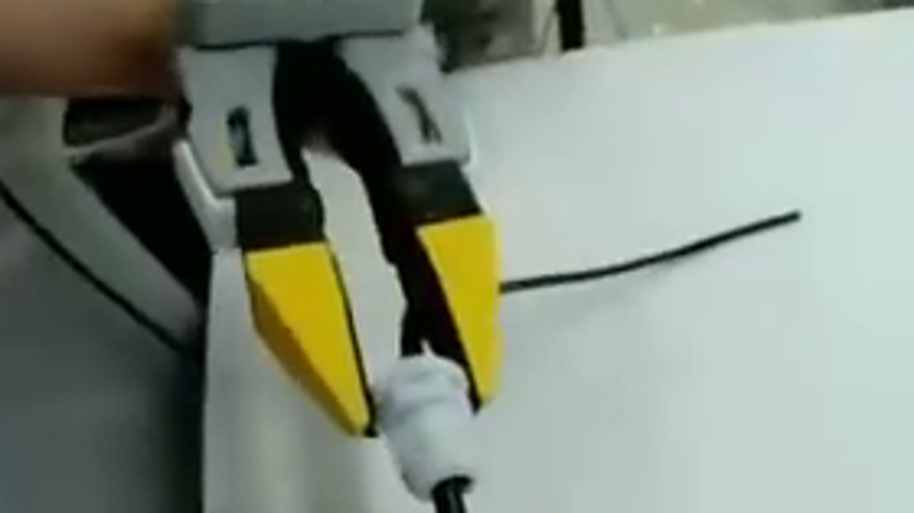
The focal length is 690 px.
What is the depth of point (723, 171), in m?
0.465
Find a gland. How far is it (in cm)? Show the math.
Pixel: (422, 390)
Opposite edges: (381, 438), (475, 411)
Size in the image = √((475 − 381)² + (438 − 411)²) = 98 px
Physical size ≈ 2.1 cm
Distance = focal length × physical size / size in the image = 690 × 2.1 / 98 = 14.8 cm
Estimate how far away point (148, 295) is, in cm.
36.5
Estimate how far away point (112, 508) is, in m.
0.253
